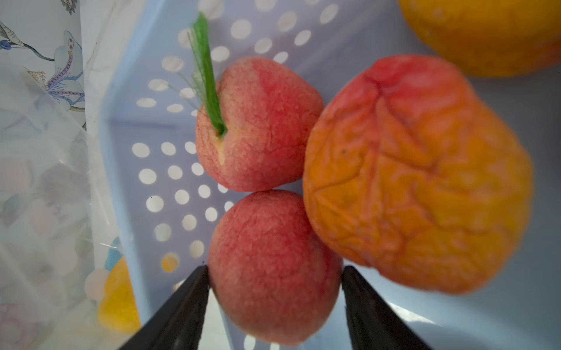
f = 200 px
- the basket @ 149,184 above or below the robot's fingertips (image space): above
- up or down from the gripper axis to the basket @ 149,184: up
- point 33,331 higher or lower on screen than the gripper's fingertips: lower
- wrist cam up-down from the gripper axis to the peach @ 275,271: 2.3 centimeters up
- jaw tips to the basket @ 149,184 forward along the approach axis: 3.0 centimeters
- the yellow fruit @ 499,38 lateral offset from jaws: 5.4 centimeters to the right
